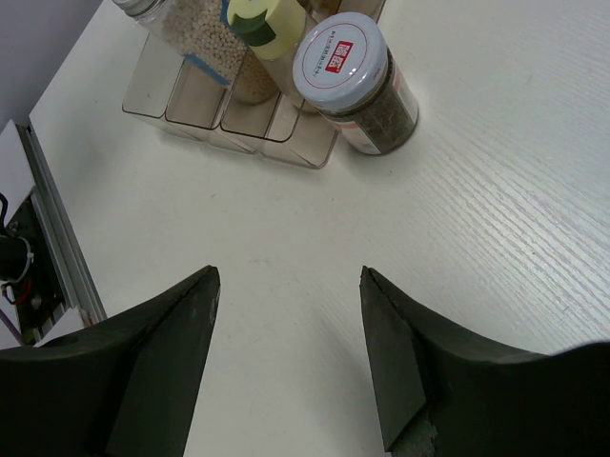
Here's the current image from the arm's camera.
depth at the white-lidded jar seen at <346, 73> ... 22.4 centimeters
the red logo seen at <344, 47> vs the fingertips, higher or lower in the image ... Higher
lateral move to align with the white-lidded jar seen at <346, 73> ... Right 3.0 centimeters
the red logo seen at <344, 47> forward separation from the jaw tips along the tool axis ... 15.2 centimeters
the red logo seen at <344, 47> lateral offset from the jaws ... Right 2.9 centimeters
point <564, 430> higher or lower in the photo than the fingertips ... Lower
